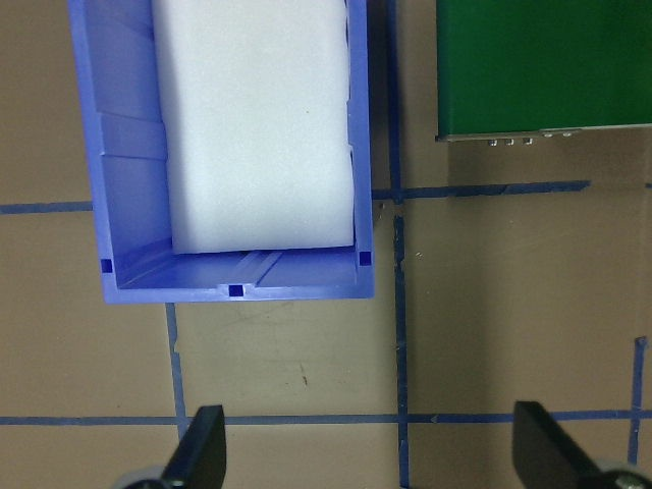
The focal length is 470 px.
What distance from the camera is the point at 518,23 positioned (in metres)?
0.37

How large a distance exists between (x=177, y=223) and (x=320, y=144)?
15.2 cm

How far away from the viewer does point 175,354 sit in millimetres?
503

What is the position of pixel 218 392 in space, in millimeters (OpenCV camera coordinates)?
(-120, 159, 507)

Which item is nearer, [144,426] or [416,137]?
[416,137]

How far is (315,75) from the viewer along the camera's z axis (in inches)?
16.40

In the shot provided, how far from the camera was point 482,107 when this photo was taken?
0.38 meters

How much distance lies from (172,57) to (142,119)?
7.1 cm

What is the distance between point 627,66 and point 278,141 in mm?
288

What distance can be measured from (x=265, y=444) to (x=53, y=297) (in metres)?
0.28

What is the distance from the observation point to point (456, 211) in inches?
18.05

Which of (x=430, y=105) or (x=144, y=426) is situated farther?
(x=144, y=426)

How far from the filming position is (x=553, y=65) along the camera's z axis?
36.9cm

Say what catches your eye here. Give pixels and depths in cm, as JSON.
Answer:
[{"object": "blue bin", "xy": [121, 153], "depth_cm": 35.9}]

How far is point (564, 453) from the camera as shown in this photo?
11.2 centimetres

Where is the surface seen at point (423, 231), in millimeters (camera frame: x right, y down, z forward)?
(92, -13, 464)

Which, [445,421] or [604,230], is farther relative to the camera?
[445,421]

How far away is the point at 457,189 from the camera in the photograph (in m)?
0.46
